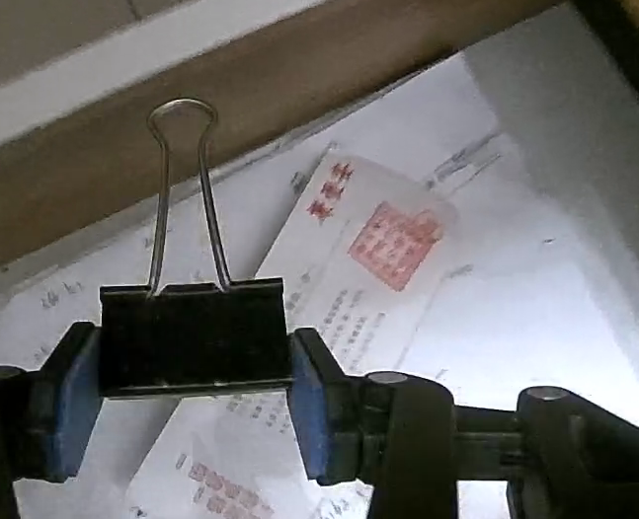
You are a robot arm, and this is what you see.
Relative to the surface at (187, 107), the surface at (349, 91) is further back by 60 mm.
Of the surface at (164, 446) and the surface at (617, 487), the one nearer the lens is the surface at (617, 487).
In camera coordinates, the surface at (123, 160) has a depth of 225 mm.
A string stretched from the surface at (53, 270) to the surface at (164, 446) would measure 74 mm.
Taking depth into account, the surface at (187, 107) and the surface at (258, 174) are 63 mm apart.
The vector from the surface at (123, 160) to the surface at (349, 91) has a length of 93 mm.
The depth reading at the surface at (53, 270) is 252 mm.
